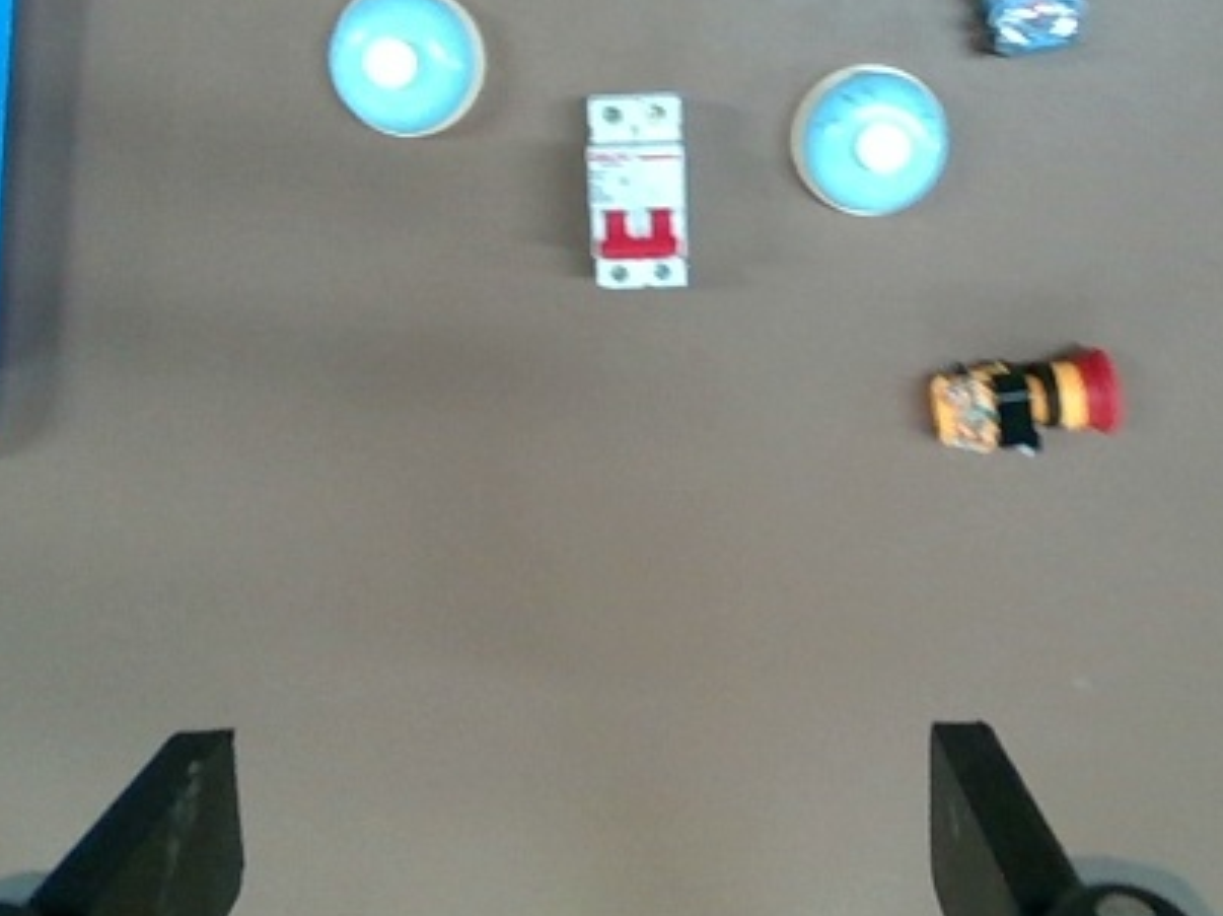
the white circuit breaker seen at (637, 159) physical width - 0.04 m.
